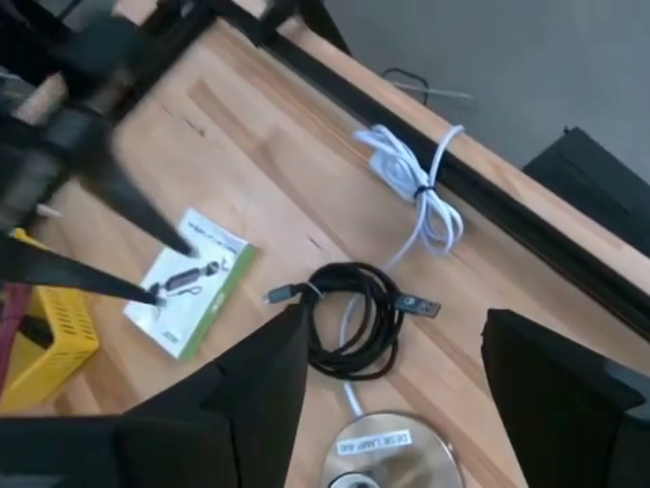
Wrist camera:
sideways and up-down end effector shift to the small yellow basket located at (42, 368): 29.7 cm left, then 18.5 cm down
